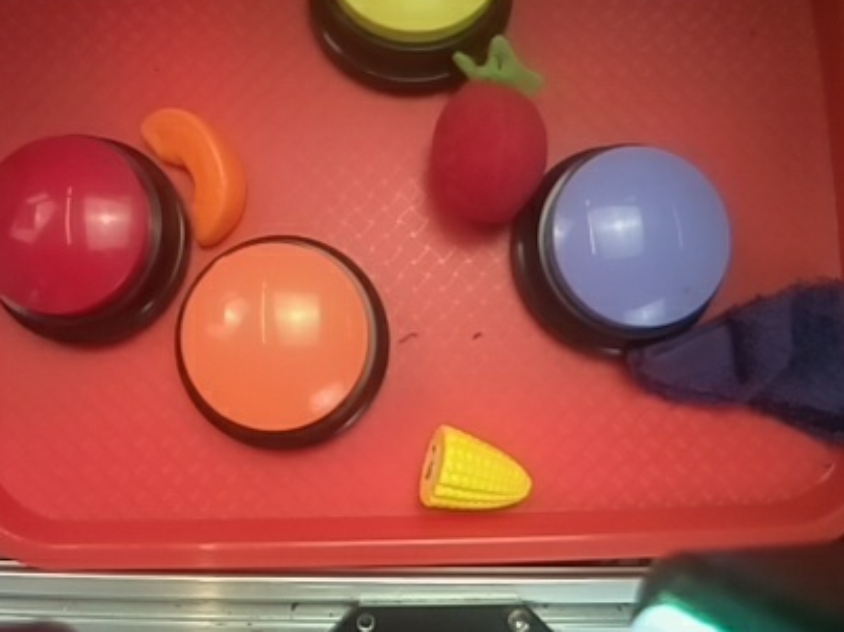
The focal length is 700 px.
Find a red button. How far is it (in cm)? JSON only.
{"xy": [70, 223], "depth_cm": 25.9}
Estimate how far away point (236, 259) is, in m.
0.259
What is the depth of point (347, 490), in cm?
29.0
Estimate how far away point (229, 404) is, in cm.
26.1
